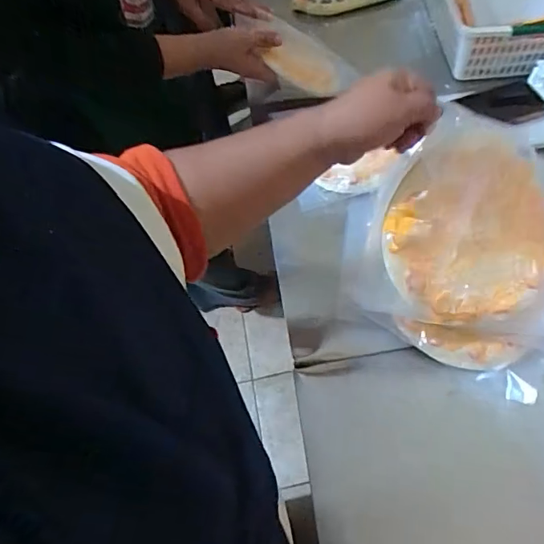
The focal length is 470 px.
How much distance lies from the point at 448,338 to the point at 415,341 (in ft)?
0.125

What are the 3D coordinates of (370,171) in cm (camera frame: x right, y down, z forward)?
(14.0, -14.1, 65.9)

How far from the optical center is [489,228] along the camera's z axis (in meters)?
0.479

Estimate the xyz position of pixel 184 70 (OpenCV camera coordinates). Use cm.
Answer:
(-12.5, -29.5, 72.7)

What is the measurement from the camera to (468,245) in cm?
47.7

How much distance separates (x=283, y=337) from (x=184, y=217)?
3.225ft

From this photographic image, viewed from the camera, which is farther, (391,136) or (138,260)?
(391,136)

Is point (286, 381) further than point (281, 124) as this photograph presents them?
Yes

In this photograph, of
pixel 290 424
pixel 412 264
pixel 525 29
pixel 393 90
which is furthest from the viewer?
pixel 290 424

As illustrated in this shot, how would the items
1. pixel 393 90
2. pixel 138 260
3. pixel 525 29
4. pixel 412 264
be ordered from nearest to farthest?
pixel 138 260 → pixel 393 90 → pixel 412 264 → pixel 525 29

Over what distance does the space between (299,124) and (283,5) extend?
0.642 meters

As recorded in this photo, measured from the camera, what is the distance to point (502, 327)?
479 millimetres

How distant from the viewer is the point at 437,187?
1.476ft

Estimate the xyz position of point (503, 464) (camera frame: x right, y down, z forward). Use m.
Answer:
(0.305, 0.253, 0.576)

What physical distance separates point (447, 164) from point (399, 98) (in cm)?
9.0

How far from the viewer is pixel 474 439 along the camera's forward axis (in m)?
0.603

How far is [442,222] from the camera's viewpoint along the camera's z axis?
18.32 inches

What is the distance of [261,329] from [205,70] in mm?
803

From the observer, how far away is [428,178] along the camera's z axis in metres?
0.446

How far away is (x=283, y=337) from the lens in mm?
1369

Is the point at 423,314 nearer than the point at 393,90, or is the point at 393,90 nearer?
the point at 393,90

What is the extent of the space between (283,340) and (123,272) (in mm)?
1077

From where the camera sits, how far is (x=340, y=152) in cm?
42.3
